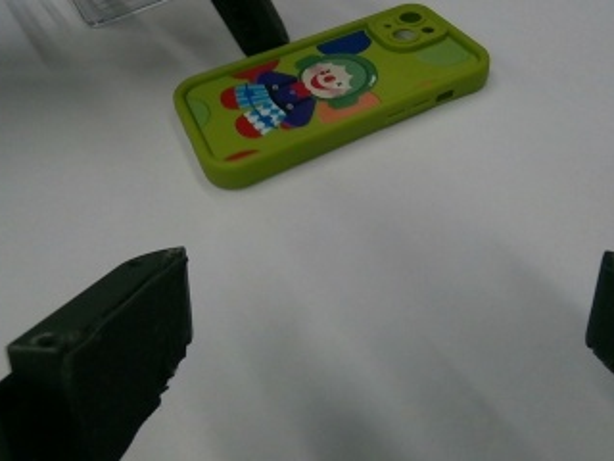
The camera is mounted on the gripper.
Question: Quick one: depth of the point at [421, 221]?
(a) 0.163 m
(b) 0.081 m
Answer: a

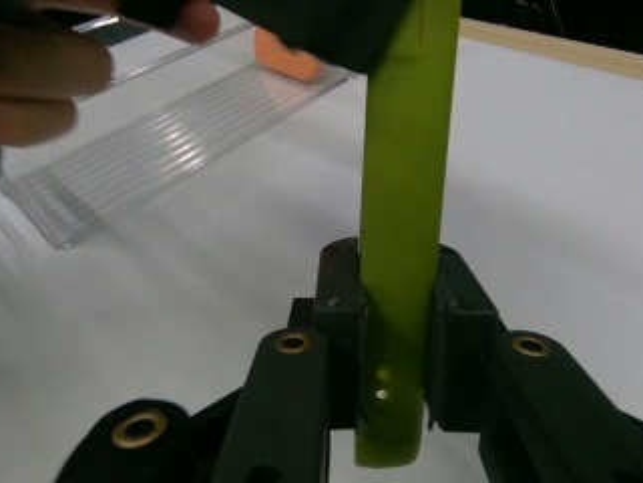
Question: Quick one: depth of the tray located at [159, 141]?
(a) 0.327 m
(b) 0.591 m
(c) 1.066 m
Answer: a

